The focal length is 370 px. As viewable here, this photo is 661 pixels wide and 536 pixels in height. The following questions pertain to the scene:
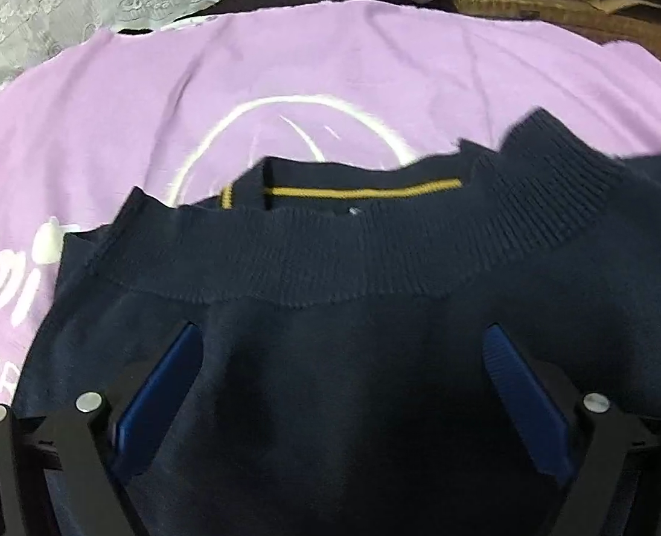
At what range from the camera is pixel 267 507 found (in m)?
0.114

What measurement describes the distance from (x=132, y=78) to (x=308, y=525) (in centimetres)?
36.9

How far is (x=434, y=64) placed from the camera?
0.729 feet

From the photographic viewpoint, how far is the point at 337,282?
0.536 ft

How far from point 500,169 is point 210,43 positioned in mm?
289

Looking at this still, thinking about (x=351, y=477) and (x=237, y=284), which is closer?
(x=351, y=477)

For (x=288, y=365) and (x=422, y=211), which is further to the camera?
(x=422, y=211)

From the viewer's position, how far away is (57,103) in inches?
11.13

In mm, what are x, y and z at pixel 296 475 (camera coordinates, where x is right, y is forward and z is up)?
(-13, 121, -76)

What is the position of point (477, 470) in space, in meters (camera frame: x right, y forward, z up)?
(0.051, 0.111, -0.074)

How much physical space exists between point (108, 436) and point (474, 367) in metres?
0.121

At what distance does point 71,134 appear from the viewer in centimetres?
25.8

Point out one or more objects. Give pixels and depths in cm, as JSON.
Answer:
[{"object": "purple blanket", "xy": [116, 120], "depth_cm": 25.8}, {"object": "navy sweater", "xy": [346, 264], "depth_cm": 16.9}, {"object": "yellow-striped collar", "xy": [365, 192], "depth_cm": 19.7}]

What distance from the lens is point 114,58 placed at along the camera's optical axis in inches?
12.11

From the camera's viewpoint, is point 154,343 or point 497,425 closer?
point 497,425

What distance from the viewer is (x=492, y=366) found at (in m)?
0.112

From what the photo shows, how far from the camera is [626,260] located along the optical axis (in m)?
0.116
